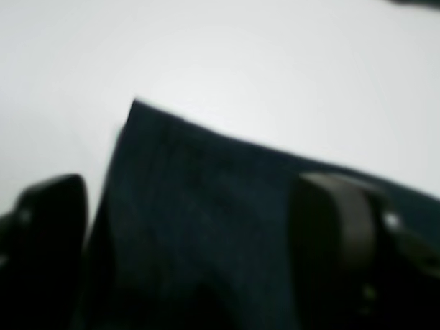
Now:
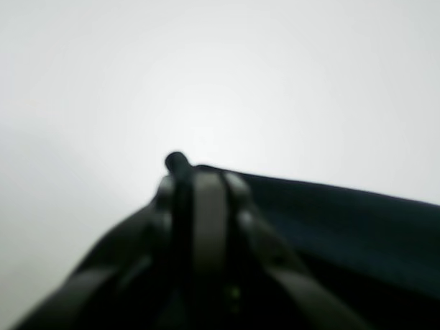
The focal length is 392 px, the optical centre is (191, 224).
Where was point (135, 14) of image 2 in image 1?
[149, 15]
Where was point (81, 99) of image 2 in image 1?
[84, 99]
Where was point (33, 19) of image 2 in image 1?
[36, 5]
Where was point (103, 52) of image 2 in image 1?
[111, 51]
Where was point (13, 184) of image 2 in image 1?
out of view
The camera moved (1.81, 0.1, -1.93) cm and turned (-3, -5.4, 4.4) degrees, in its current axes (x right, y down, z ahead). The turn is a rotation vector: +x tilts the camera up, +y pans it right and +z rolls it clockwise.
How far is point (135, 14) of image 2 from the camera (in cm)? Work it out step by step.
In image 1: (149, 15)
Lens distortion: small
With the camera's turn undone = (149, 15) rotated by (3, 5.4, -4.4) degrees = (168, -8)
Parallax in x = 168 - 135 = 33 px
Pixels from centre = 168 - 191 = -23 px
Depth = (focal length * move right - pixels from centre * move ahead) / parallax = (392 * 1.81 - (-23) * (-1.93)) / 33 = (709.52 - 44.39) / 33 = 665.13 / 33 = 20.2 cm
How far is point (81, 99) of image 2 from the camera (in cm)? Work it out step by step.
In image 1: (84, 99)
Lens distortion: small
With the camera's turn undone = (84, 99) rotated by (3, 5.4, -4.4) degrees = (111, 86)
Parallax in x = 111 - 81 = 30 px
Pixels from centre = 111 - 191 = -80 px
Depth = (focal length * move right - pixels from centre * move ahead) / parallax = (392 * 1.81 - (-80) * (-1.93)) / 30 = (709.52 - 154.4) / 30 = 555.12 / 30 = 18.5 cm
